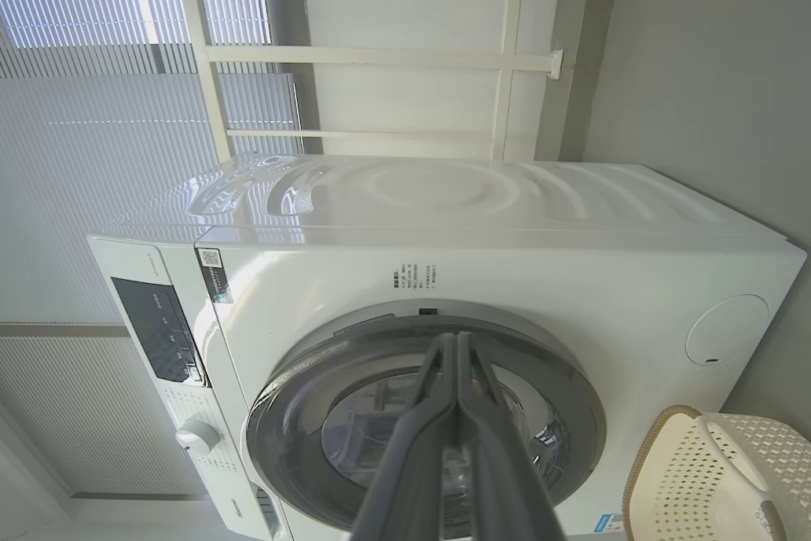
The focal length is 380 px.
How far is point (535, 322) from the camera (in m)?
0.435
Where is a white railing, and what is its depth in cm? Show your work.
Pixel: (505, 60)
Edge pixels: (199, 80), (511, 80)
Apparent size = 511 - 199 = 312 px
True size ≈ 78.4 cm
Depth = focal length · true size / apparent size = 380 · 78.4 / 312 = 95.5 cm
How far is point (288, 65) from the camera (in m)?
0.989
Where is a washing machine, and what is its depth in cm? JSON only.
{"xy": [296, 270], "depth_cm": 39.4}
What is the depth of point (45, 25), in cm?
89.1
